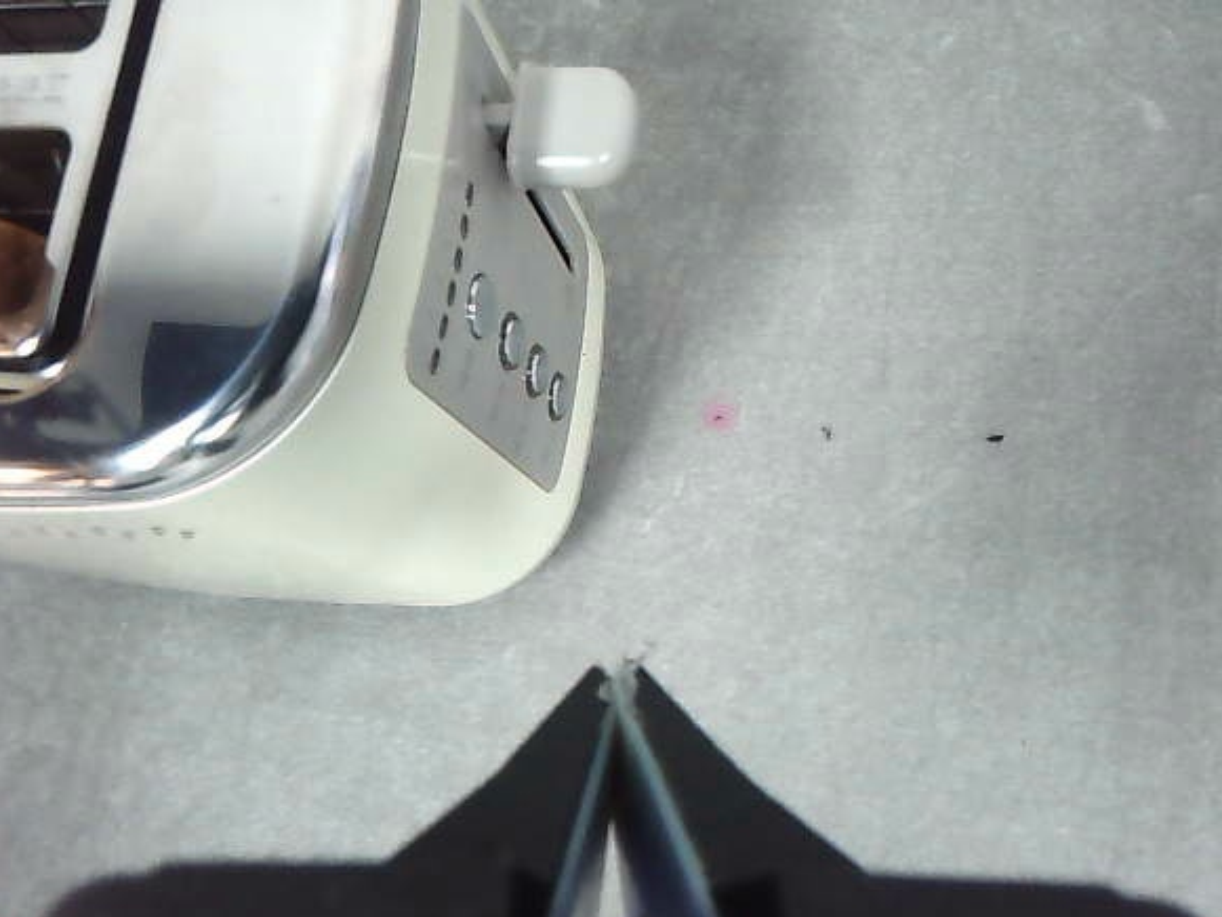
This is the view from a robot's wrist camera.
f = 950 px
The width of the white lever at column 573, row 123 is 3.2 centimetres.
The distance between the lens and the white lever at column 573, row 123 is 21.2 centimetres.
